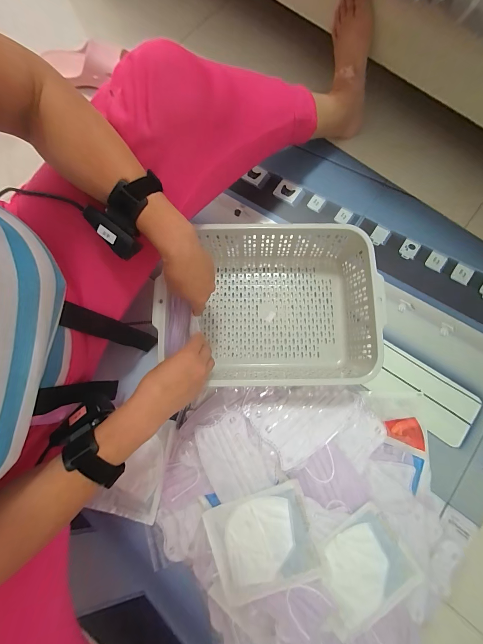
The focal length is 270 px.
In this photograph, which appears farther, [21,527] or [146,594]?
[146,594]

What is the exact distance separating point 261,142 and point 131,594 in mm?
766

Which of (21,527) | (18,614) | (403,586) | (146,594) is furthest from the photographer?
(146,594)

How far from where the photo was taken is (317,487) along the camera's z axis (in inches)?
17.63

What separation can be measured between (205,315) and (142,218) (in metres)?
0.252

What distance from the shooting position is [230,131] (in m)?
0.370

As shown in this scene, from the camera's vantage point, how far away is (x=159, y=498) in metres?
0.495

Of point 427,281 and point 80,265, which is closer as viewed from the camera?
point 80,265

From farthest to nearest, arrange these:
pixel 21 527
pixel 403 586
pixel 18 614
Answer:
pixel 403 586, pixel 18 614, pixel 21 527

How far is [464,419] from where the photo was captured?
0.490 metres

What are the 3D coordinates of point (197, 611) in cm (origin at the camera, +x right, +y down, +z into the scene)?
(-6.8, 46.5, 46.9)

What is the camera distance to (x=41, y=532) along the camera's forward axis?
0.291m

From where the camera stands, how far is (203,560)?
0.464m

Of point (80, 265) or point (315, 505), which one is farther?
point (315, 505)

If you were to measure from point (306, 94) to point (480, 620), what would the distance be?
944 mm

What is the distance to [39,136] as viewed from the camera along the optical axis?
0.265 m

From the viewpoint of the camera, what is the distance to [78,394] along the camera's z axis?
37.2cm

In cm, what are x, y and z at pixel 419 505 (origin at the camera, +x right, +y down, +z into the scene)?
(29.5, 29.8, 44.7)

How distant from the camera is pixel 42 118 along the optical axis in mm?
251

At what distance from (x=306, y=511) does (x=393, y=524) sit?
138 mm

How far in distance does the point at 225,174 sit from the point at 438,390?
0.544m

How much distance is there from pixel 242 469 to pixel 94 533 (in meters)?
0.283

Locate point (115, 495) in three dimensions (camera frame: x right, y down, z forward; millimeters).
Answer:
(-214, 293, 494)
